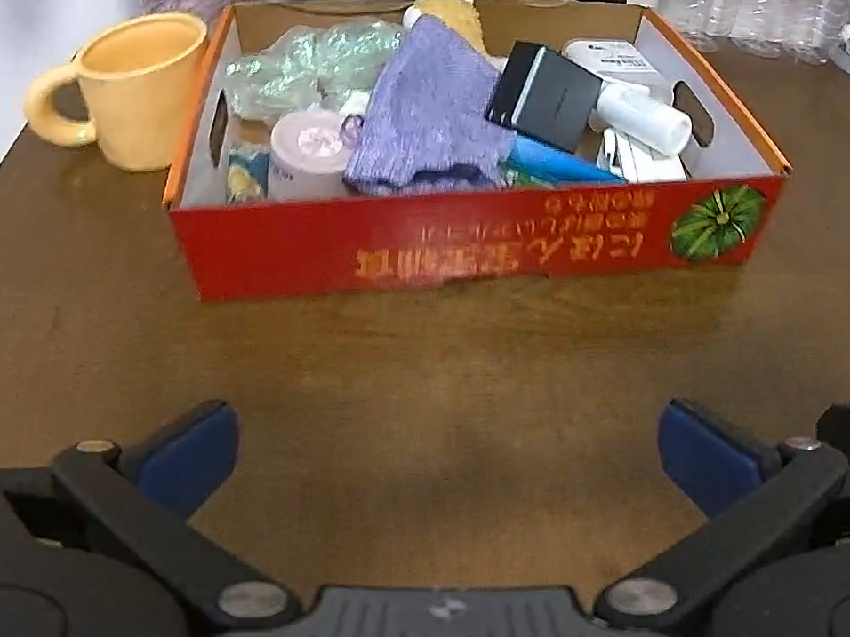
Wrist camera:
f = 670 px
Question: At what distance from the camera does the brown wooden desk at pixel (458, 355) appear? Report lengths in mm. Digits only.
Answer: 325

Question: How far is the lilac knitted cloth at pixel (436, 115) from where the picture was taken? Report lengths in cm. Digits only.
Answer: 37

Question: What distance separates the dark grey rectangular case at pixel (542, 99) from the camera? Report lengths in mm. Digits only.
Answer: 390

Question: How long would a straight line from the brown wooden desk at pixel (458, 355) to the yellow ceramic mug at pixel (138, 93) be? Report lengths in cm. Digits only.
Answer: 25

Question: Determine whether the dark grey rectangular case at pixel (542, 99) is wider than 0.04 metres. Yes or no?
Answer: Yes

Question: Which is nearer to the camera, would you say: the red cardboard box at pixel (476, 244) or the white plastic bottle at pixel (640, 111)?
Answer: red cardboard box

